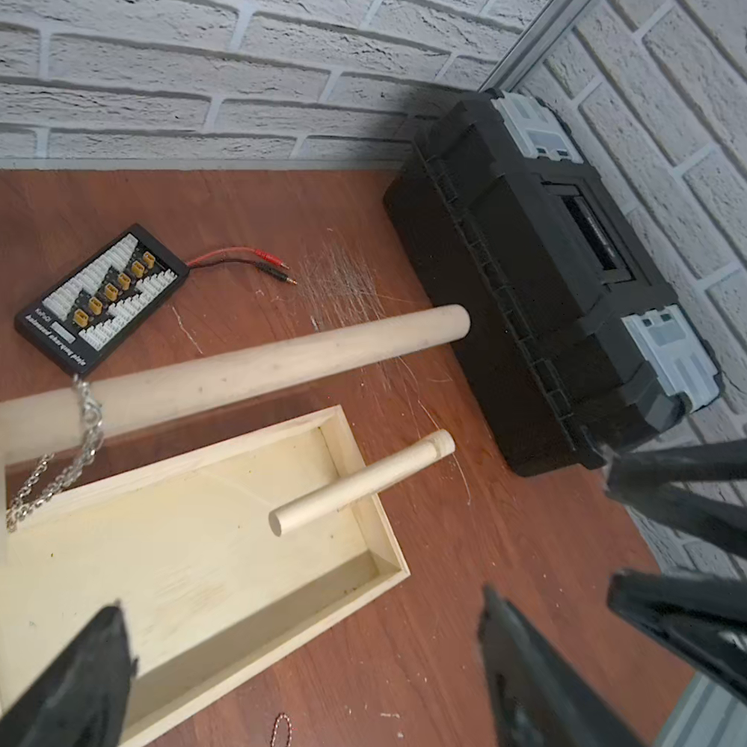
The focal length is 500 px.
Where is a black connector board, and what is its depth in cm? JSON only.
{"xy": [94, 306], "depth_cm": 42.4}
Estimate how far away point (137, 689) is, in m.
0.34
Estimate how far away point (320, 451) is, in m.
0.48
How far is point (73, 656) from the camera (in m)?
0.07
